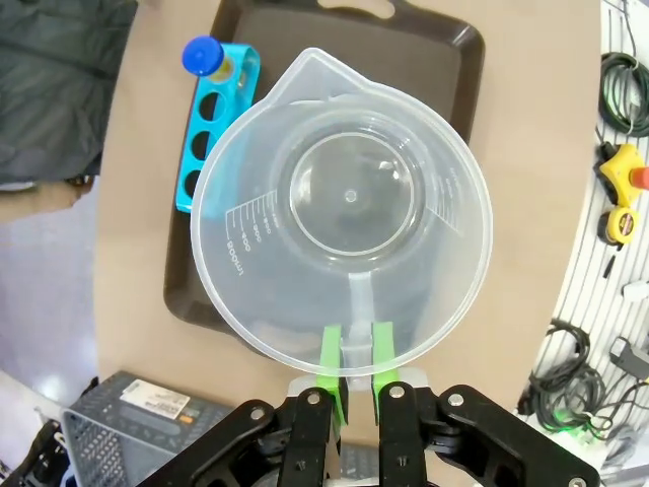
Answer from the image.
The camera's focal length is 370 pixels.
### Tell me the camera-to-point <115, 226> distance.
approx. 0.411 metres

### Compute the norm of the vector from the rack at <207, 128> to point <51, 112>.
approx. 0.256 metres

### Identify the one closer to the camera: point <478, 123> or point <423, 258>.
point <423, 258>

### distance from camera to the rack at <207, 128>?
approx. 0.321 metres

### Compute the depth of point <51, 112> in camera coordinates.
approx. 0.358 metres

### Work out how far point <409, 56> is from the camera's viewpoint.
approx. 0.351 metres

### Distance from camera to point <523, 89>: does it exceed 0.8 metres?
nope

